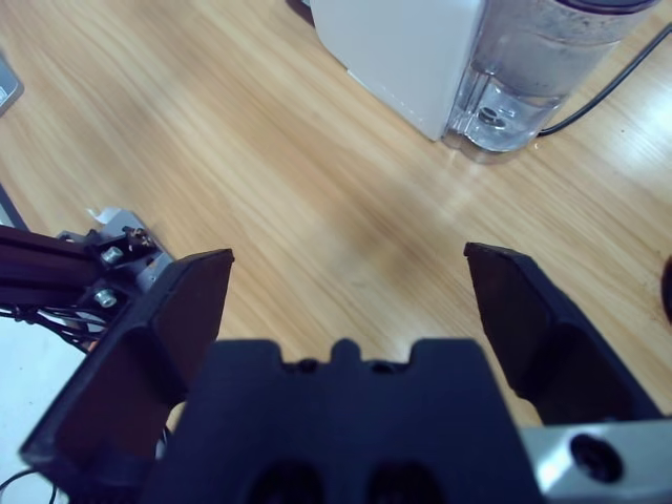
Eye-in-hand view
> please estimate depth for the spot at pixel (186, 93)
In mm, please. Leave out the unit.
355
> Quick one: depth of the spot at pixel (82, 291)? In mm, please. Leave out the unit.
274
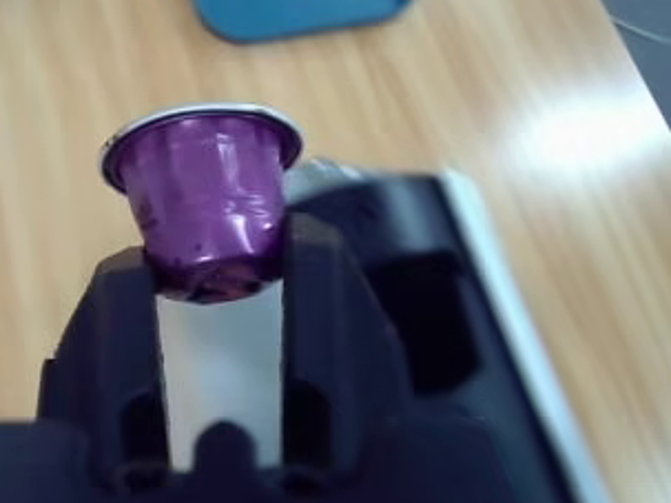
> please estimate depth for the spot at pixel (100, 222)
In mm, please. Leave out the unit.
375
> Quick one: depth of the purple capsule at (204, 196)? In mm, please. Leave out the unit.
115
